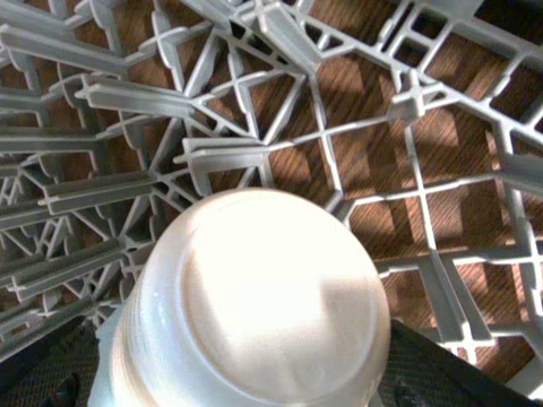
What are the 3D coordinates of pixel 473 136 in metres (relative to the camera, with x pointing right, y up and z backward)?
(0.098, 0.033, -0.188)

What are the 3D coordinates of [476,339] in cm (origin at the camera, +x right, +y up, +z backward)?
(6.0, -4.0, -11.3)

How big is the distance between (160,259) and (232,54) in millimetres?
147

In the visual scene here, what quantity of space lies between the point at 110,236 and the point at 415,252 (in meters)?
0.188

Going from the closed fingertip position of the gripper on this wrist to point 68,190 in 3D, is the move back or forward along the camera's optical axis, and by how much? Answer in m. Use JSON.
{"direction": "forward", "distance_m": 0.066}

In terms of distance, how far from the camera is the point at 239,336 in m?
0.075

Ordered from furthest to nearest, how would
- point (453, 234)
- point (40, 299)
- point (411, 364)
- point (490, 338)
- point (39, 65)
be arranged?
point (40, 299)
point (39, 65)
point (453, 234)
point (490, 338)
point (411, 364)

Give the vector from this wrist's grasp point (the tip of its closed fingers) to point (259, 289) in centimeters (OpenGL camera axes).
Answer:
(0.7, 1.6, 1.4)

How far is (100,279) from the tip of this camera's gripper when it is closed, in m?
0.195

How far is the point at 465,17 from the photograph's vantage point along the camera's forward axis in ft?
0.538

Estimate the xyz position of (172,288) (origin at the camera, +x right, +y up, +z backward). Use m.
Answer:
(-0.021, -0.018, -0.076)

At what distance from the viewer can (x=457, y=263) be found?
200 mm

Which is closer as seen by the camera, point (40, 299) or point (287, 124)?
point (287, 124)

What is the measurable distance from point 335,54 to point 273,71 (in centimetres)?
3.2

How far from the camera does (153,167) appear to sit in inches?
8.68

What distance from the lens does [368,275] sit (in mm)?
87

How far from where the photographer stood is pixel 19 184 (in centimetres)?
25.5

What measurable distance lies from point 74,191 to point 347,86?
0.148 m

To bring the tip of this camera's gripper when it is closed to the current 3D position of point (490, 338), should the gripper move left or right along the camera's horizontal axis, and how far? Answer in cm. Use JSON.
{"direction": "right", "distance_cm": 7.3}

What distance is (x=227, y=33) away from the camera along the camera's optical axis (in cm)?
19.6

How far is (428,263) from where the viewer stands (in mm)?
180

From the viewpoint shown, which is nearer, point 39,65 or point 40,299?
point 39,65

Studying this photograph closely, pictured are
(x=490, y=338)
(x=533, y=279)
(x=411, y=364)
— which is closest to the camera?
(x=411, y=364)

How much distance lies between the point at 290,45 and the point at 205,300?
0.103 m

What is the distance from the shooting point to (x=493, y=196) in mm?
190

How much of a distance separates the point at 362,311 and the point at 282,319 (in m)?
0.018

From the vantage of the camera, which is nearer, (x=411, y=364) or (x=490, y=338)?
(x=411, y=364)
